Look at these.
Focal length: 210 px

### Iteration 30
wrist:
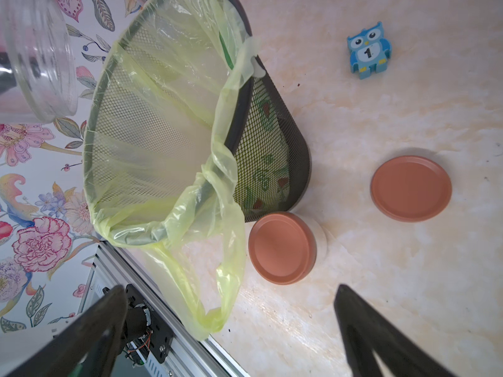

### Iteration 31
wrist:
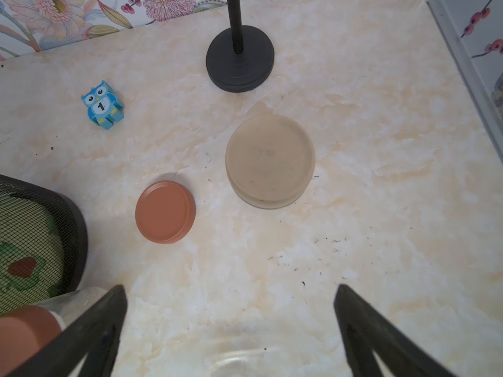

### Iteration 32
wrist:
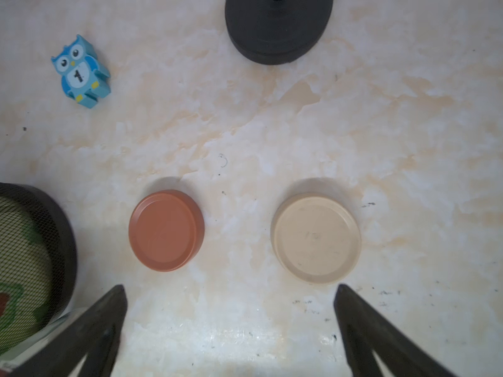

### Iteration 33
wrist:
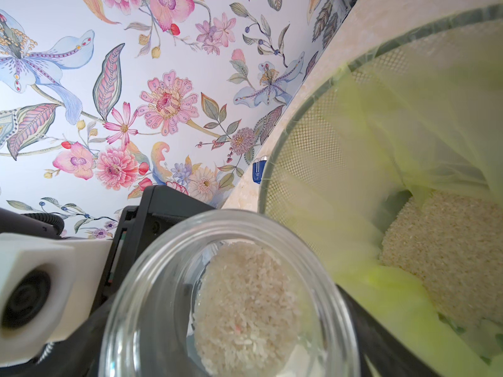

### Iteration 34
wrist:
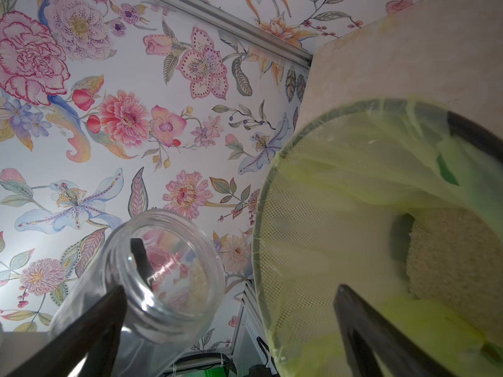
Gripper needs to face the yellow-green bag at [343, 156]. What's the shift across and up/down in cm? right: 11.5 / up: 1.2
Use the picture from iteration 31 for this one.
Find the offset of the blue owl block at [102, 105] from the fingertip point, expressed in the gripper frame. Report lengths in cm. left: 21.1 / up: 3.7 / forward: 29.7
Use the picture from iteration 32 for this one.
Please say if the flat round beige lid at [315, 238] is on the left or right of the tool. right
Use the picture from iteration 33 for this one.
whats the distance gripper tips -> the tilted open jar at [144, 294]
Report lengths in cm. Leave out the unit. 3.7
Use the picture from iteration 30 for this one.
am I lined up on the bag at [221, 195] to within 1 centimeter no
